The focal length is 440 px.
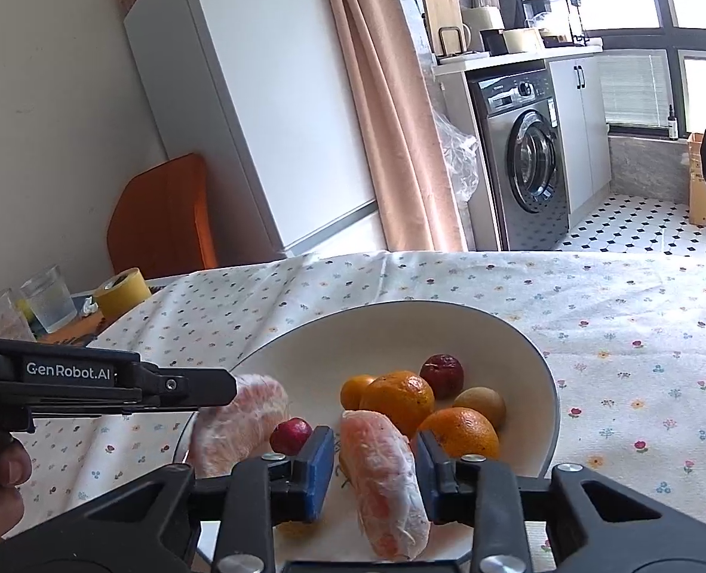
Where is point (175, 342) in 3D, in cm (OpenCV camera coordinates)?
(-18.9, 5.6, 44.6)

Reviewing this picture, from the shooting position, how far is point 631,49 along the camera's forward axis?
1.916 metres

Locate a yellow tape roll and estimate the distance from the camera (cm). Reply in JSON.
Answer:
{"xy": [124, 295], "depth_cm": 55.6}

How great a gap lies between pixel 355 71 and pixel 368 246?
491 millimetres

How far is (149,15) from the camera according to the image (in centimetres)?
100.0

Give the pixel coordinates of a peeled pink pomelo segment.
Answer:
(387, 489)

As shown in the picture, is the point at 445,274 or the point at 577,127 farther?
the point at 577,127

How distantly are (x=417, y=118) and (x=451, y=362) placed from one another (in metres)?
1.089

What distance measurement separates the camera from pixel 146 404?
6.15 inches

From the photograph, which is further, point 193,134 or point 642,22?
point 642,22

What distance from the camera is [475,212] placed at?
156.4 cm

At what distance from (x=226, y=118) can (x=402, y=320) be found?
877mm

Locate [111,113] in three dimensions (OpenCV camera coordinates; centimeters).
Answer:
(-77.5, -57.2, 120.6)

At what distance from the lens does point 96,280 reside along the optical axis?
50.26 inches

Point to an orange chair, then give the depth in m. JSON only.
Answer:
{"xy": [163, 218], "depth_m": 1.187}

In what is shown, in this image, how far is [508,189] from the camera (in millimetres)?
1624

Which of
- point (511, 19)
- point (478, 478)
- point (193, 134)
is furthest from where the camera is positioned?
point (511, 19)

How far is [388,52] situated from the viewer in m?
1.101

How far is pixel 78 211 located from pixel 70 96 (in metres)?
0.376

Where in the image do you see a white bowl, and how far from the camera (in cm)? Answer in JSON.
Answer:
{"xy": [548, 391], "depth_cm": 19.1}

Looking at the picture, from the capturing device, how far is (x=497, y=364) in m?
0.236
